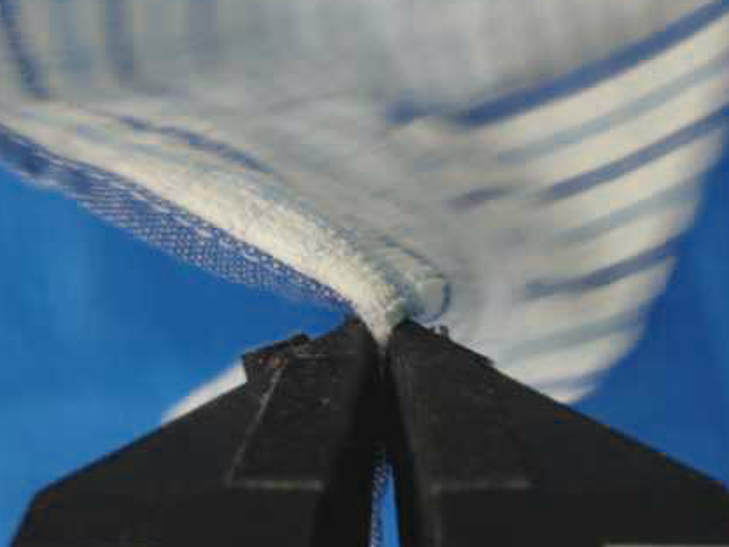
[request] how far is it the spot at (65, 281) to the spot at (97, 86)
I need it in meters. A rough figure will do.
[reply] 0.06 m
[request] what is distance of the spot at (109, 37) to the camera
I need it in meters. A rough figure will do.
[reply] 0.32 m
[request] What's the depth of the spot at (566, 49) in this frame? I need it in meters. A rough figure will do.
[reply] 0.34 m
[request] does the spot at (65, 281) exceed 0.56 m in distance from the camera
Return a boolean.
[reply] false
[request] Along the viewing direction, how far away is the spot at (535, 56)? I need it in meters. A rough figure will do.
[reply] 0.34 m
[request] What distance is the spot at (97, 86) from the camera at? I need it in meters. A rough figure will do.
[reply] 0.32 m
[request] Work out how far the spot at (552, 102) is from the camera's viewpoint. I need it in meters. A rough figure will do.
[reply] 0.34 m
